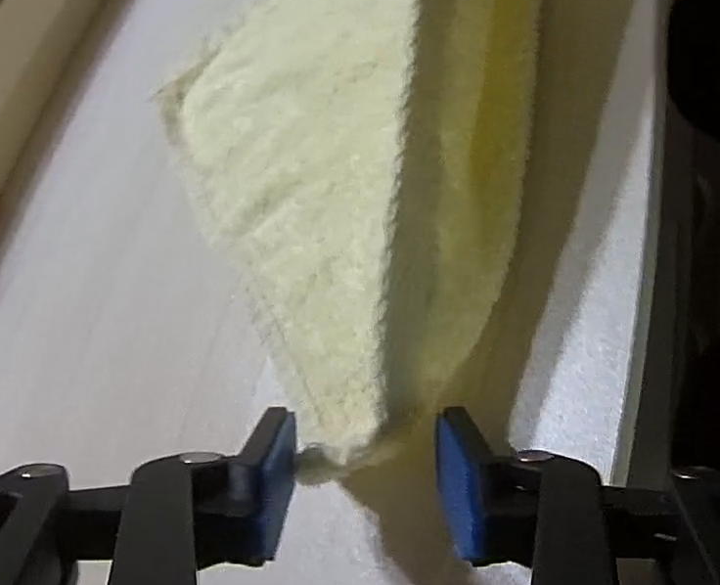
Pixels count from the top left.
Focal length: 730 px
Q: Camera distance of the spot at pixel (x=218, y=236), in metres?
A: 0.265
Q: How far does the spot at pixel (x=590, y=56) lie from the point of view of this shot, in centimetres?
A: 20.7
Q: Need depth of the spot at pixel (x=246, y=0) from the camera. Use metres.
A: 0.349
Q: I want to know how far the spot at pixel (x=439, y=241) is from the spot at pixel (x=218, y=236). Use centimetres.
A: 11.7
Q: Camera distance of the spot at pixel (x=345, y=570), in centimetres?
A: 17.7
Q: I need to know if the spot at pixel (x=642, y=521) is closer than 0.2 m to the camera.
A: Yes
